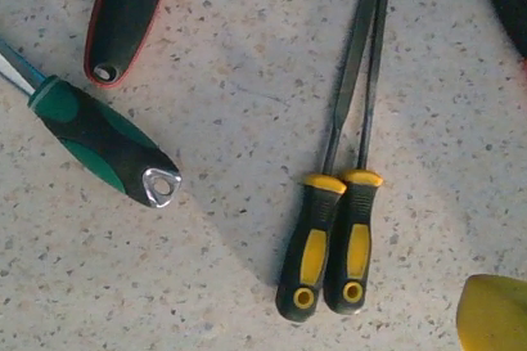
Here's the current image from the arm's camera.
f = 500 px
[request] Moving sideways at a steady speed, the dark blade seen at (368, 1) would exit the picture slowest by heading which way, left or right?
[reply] left
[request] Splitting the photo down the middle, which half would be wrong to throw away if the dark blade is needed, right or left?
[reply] right
